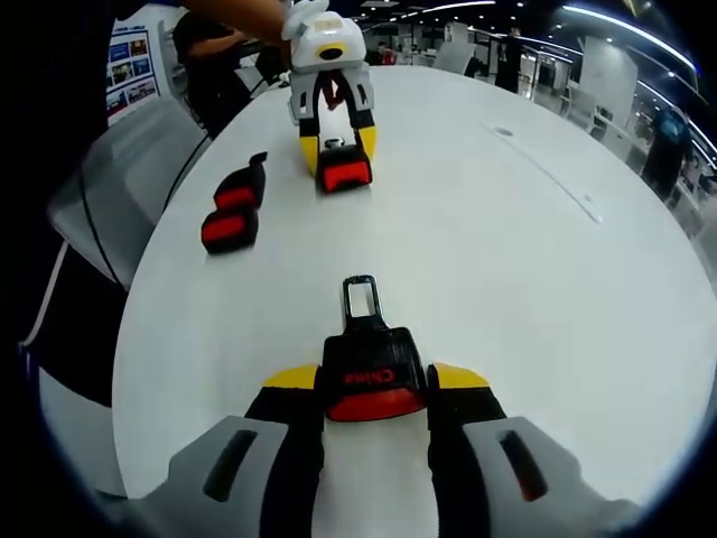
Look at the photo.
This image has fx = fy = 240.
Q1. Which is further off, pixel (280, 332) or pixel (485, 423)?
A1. Farther: pixel (280, 332)

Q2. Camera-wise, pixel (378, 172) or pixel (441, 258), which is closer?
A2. Pretty sure it's pixel (441, 258).

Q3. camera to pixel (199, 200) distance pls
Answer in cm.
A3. About 28.7cm from the camera.

